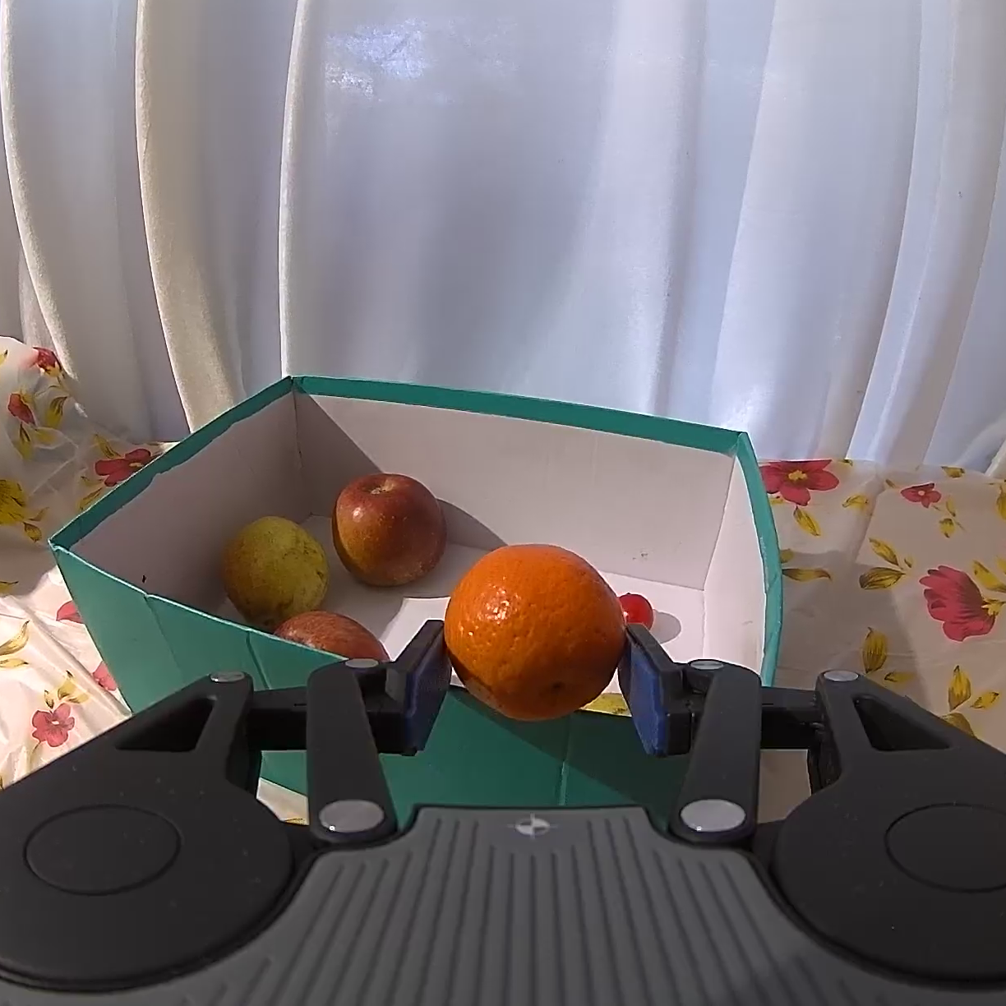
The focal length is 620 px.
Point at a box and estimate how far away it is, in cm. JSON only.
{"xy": [662, 503], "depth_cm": 34.9}
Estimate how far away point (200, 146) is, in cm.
36.7
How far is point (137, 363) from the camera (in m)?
0.520
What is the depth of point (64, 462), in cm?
44.6
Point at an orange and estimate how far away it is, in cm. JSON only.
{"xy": [534, 621], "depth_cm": 12.1}
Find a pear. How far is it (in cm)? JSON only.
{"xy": [274, 566], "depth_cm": 30.4}
